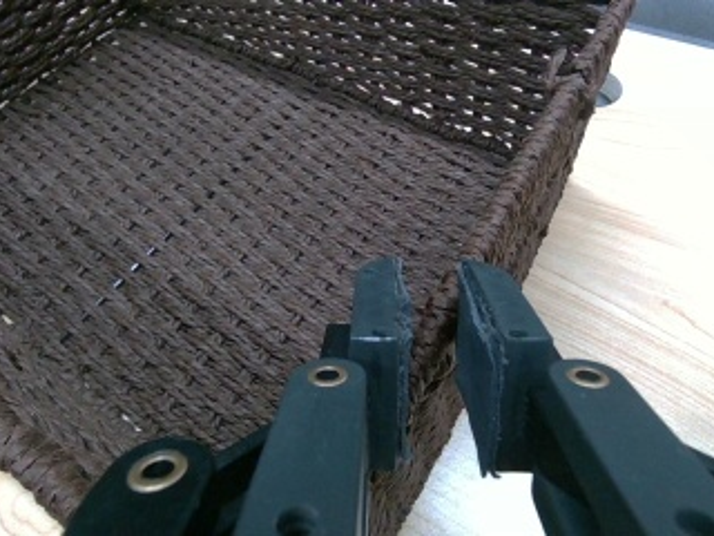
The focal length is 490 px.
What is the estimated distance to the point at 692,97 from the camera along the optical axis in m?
0.316

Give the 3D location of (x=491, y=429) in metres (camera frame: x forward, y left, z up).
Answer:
(0.078, -0.022, -0.026)

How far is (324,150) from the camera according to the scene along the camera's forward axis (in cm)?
29.8

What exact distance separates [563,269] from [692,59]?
22.3cm

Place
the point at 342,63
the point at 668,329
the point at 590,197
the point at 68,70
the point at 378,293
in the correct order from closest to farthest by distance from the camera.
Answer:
the point at 378,293
the point at 668,329
the point at 590,197
the point at 342,63
the point at 68,70

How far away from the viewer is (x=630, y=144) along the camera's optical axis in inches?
11.71

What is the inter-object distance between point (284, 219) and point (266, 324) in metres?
0.064

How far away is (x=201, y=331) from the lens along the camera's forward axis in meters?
0.239

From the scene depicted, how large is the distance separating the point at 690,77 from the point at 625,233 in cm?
16.1

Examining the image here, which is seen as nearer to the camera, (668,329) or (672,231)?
(668,329)

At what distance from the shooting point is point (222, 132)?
1.028ft

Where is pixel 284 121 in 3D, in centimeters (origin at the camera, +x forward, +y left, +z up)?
(31.4, 4.6, 9.4)

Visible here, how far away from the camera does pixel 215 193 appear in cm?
28.6

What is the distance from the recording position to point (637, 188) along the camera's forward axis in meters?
0.276

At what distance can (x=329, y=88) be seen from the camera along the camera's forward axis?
1.078ft

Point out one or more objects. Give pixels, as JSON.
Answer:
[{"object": "basket wall", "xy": [440, 302]}]

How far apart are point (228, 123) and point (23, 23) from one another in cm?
13.9

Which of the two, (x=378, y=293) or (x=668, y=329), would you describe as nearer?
(x=378, y=293)
